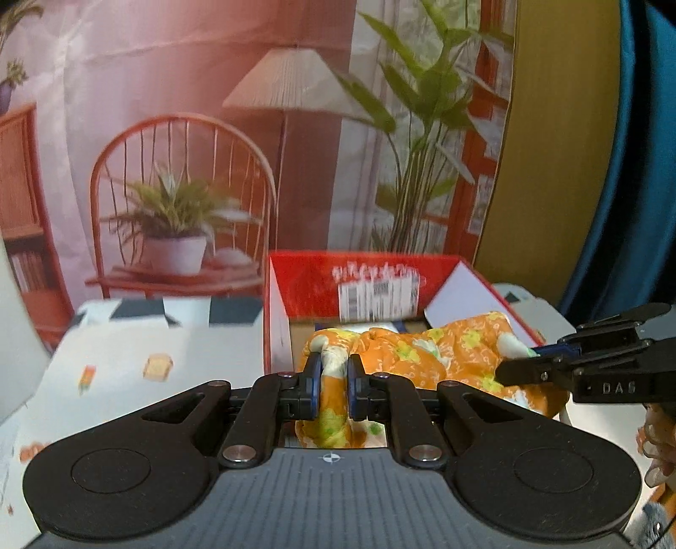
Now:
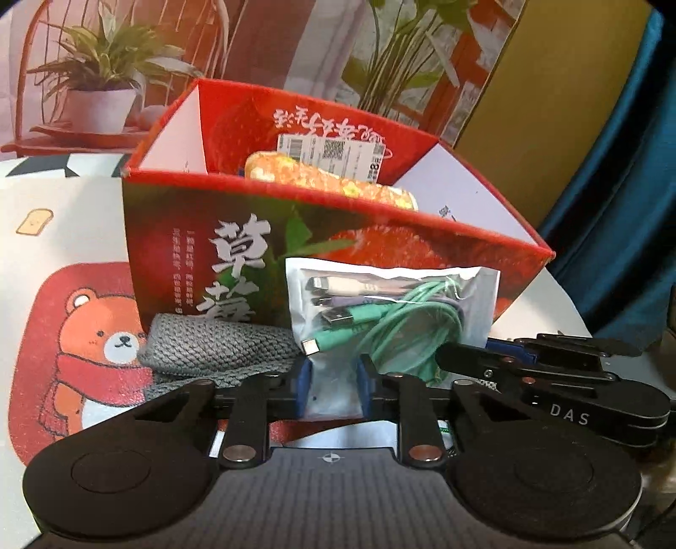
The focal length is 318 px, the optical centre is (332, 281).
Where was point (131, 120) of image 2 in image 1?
[206, 262]
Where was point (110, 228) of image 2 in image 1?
[225, 371]
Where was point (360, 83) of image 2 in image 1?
[391, 205]
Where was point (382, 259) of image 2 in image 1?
hidden
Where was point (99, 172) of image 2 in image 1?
[197, 319]
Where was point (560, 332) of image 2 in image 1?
hidden
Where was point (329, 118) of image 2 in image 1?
[373, 265]
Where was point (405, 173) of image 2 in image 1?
[437, 292]
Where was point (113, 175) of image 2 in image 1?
[211, 322]
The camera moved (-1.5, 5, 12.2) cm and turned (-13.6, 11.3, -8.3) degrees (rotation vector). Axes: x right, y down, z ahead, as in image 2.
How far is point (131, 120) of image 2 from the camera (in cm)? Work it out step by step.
Same point in image 1: (206, 262)
Lens distortion: too large to triangulate
Depth ≈ 39.8 cm
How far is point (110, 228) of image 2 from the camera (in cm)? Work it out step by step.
Same point in image 1: (225, 371)
Lens distortion: too large to triangulate
Depth ≈ 23.6 cm
